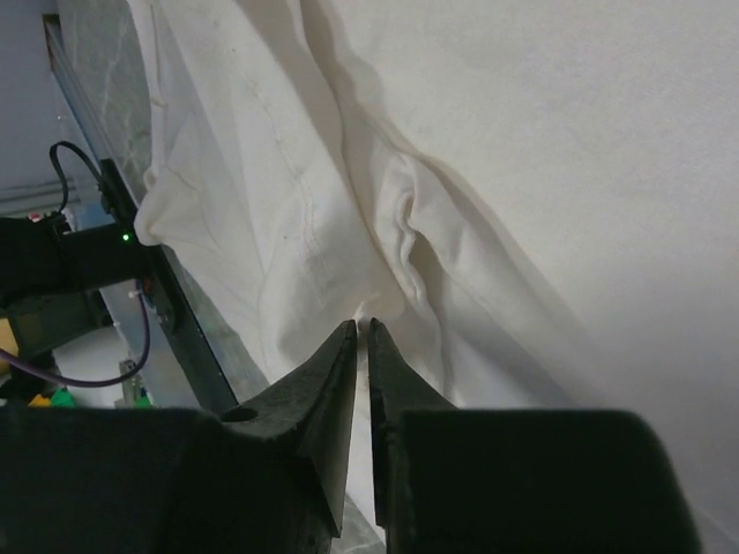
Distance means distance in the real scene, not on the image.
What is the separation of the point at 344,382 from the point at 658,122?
0.09 m

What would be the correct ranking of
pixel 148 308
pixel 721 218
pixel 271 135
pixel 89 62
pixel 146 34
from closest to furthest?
pixel 721 218 → pixel 271 135 → pixel 146 34 → pixel 89 62 → pixel 148 308

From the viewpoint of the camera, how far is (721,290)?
0.298 ft

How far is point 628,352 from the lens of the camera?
0.354 ft

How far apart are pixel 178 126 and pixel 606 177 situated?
0.880 feet

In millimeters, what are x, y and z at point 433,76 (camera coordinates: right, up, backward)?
(15, 55, -125)

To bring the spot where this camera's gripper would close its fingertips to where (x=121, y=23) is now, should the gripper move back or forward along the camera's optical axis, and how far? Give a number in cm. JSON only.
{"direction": "forward", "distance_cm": 18.2}

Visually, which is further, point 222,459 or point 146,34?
point 146,34

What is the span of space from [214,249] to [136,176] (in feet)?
0.67

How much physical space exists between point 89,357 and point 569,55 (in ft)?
6.87

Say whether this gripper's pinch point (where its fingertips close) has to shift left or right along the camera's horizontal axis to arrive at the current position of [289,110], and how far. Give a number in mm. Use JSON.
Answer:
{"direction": "left", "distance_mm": 23}

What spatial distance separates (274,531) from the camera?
0.194ft

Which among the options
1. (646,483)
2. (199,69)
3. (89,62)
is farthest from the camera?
(89,62)

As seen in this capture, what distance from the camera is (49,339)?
1833 millimetres

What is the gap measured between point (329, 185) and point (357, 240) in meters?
0.02

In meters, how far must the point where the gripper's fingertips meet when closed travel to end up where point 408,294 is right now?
0.02

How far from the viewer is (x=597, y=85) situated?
9.6 cm

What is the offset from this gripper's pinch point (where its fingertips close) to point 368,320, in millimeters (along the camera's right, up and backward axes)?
(2, 3, 0)

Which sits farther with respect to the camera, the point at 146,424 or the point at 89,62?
the point at 89,62

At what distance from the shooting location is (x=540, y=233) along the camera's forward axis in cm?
11.6

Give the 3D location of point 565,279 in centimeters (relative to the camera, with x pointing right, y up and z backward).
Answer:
(4.7, -0.1, -11.5)

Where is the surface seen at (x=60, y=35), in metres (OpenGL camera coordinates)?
(-0.372, 0.281, -0.526)

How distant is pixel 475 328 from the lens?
0.461 feet

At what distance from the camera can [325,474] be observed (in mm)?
91

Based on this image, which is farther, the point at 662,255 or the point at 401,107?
the point at 401,107

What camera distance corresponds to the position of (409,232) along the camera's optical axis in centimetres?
13.4

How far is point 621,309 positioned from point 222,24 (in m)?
0.15
